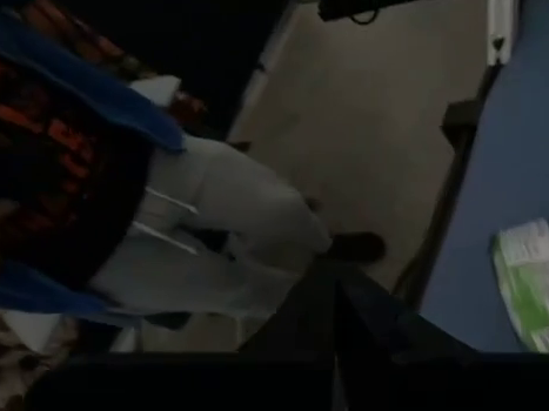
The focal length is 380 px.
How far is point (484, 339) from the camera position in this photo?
0.247 m

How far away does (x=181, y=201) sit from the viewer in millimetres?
693

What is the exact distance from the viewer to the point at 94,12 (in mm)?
1491

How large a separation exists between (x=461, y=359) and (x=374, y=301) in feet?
0.124

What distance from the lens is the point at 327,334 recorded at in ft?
0.207

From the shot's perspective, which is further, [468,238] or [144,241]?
[144,241]

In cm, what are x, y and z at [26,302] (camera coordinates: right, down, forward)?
(-34.8, 13.7, 55.5)

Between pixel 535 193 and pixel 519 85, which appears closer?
pixel 535 193

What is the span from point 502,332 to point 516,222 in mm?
79

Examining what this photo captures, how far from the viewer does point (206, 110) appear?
6.099 feet

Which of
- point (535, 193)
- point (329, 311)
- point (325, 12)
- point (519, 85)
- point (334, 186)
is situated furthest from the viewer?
point (334, 186)

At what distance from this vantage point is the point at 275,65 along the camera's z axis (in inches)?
79.22

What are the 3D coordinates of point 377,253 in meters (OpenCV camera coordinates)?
(0.311, 0.143, 1.134)

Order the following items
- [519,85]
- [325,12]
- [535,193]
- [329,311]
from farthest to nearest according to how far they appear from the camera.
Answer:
1. [325,12]
2. [519,85]
3. [535,193]
4. [329,311]

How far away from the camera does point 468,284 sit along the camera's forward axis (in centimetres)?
26.9

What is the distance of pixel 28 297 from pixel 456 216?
56.8 centimetres

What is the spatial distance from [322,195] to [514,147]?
1.110 meters

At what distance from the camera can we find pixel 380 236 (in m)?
1.155

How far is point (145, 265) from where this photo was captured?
0.676m

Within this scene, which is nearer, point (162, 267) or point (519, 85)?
point (519, 85)

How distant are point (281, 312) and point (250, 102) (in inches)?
79.13

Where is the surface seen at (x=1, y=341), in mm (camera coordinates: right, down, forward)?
(-1153, 575, 1674)

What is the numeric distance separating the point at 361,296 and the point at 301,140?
156.9 cm
